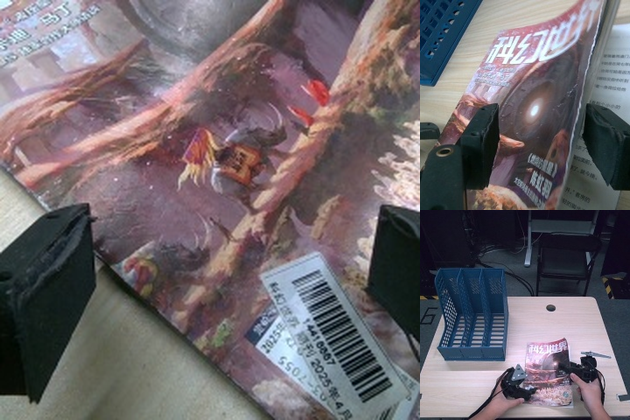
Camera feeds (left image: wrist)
**Tell me the distance from the viewpoint to the spot at x=158, y=324. (in millimeters)**
100mm

**How far is the white barcode sticker near x=333, y=336 from me, looking through this camera in millimeters?**
98mm

**how far away is the cover near x=251, y=132 from the camera in this shot
(in millimeters)**
127mm

**Work out which of the spot at x=272, y=175 and the spot at x=366, y=20 is closer to the camera.**
the spot at x=272, y=175

